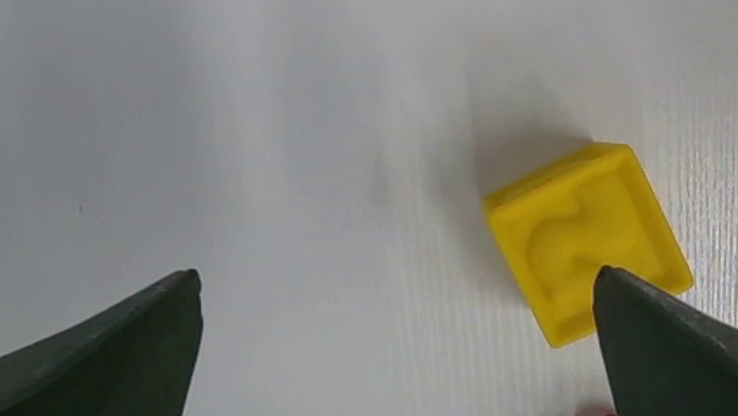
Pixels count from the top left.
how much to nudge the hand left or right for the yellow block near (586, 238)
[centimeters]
right: 6.4
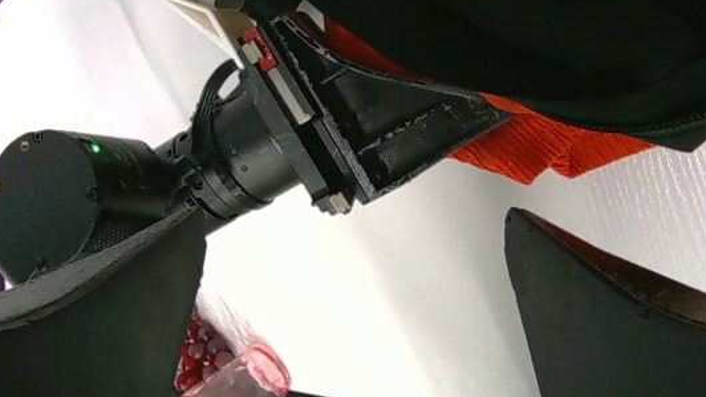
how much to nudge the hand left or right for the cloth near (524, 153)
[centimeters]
right: 8.1
